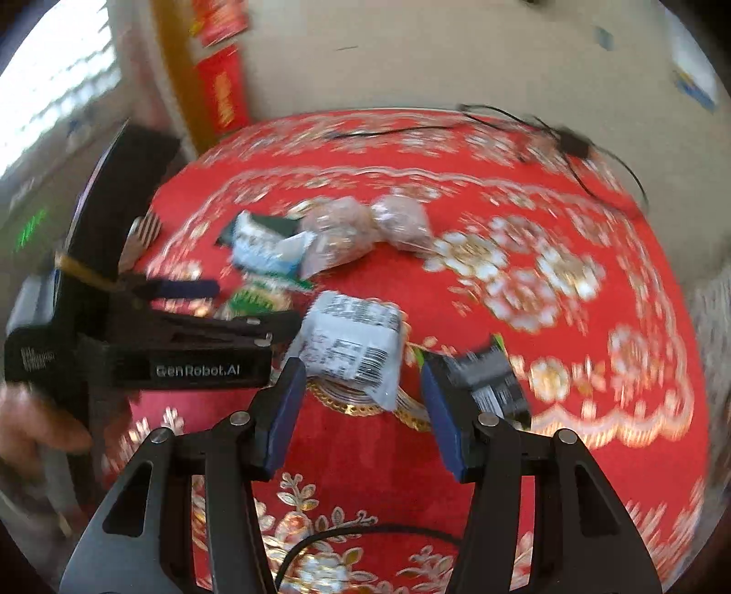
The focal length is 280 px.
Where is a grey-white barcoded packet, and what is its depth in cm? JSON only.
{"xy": [352, 347], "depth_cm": 15.4}
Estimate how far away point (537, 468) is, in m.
0.061
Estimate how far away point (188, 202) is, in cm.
35.7
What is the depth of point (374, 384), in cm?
14.2
